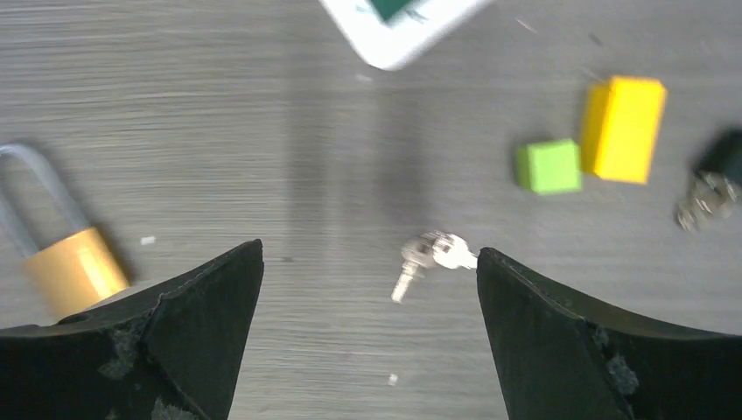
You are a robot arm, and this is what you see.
Q: What's the left-right separation from the fingertips to the padlock at (73, 270)? Tell me briefly.
A: For the padlock at (73, 270): 18.5 cm to the left.
Q: What's the left-right separation from the fingertips to the thin metal key at (418, 247)? Reply in plain English.
A: For the thin metal key at (418, 247): 3.1 cm to the right.
Q: Report the distance the thin metal key at (418, 247) lies ahead of the fingertips along the gripper's heading. Tell me briefly.
A: 5.2 cm more.
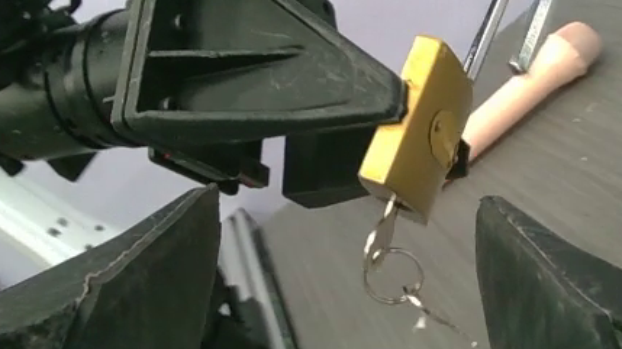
Q: What's the left-right separation from the fingertips to the brass padlock? Tell me briefly.
A: For the brass padlock: 1.9 cm to the right.
Q: Report the distance the brass padlock lies ahead of the fingertips along the gripper's heading. Tell me briefly.
A: 2.5 cm more.
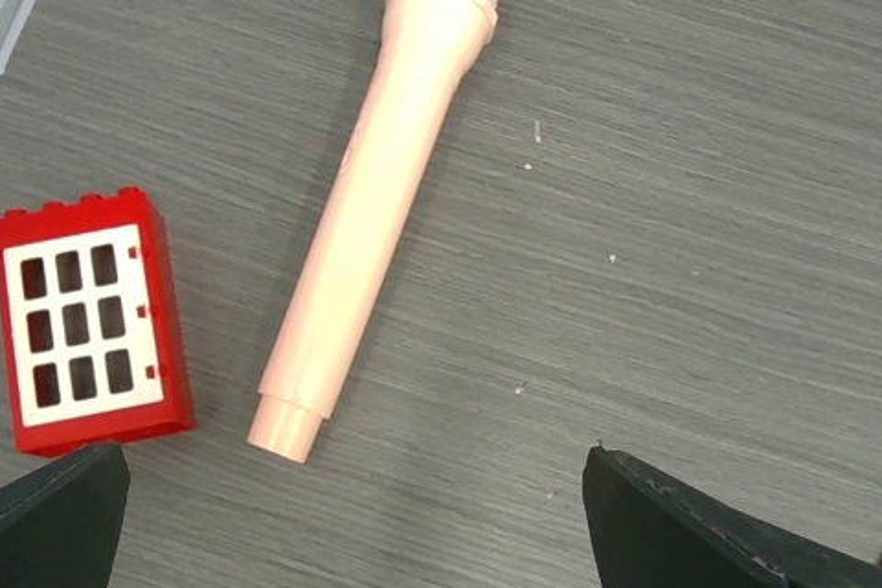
Q: What's the left-right separation from the fingertips to the pink toy microphone? Tell me briefly.
A: For the pink toy microphone: 3.4 cm to the right.
Q: Report the distance the pink toy microphone lies ahead of the fingertips along the gripper's heading. Tell me briefly.
A: 23.6 cm more.
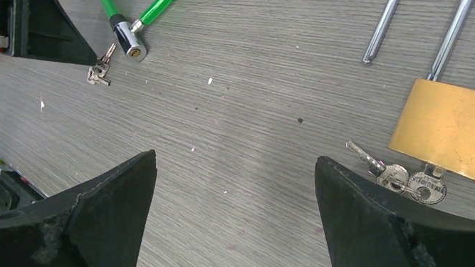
Q: What's the left-right separation from the fingertips to the small key at (392, 174)? Tell me briefly.
A: For the small key at (392, 174): 9.8 cm to the right.
Q: Report the distance the small key at (392, 174) lies ahead of the fingertips along the gripper's heading. Tell me briefly.
A: 1.6 cm more.
